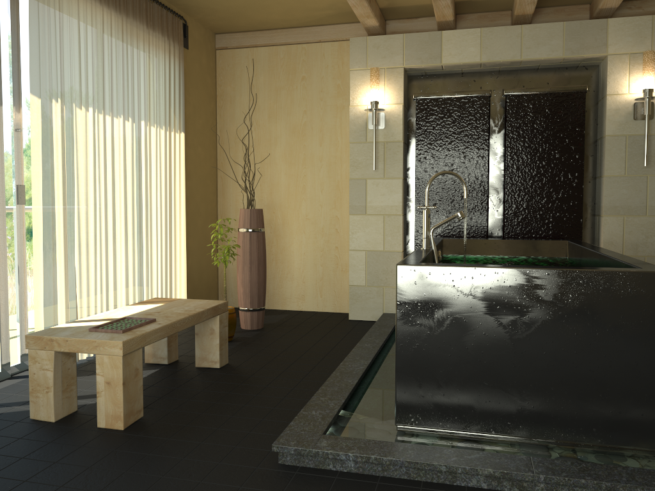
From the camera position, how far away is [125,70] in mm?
4002

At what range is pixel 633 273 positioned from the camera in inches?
86.5

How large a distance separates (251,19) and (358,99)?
124 centimetres

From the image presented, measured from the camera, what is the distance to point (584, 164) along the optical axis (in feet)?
15.4

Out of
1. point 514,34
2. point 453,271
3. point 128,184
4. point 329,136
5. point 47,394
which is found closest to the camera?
point 453,271

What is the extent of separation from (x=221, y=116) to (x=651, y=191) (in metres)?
3.78

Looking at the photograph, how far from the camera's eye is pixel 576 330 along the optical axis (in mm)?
2258

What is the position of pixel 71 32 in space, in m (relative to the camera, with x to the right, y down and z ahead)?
(-1.57, -1.25, 3.47)

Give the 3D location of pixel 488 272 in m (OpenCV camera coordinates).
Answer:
(0.66, 0.14, 2.33)

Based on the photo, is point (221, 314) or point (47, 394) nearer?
point (47, 394)

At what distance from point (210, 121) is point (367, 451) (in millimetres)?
3992

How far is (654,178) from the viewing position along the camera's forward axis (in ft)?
14.1

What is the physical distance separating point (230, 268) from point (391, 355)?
2325 millimetres

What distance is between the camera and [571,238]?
14.7 feet

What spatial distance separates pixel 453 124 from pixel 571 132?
2.99 ft

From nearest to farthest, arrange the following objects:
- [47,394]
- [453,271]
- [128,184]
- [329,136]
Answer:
[453,271], [47,394], [128,184], [329,136]

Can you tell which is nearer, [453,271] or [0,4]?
[453,271]

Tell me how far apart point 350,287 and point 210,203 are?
5.24 ft

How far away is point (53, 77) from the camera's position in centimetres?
334

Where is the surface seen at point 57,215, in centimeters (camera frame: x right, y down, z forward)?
(-161, -13, 338)

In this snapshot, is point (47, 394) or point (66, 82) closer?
point (47, 394)

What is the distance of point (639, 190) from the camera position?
433 cm

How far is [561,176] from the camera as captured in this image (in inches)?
176
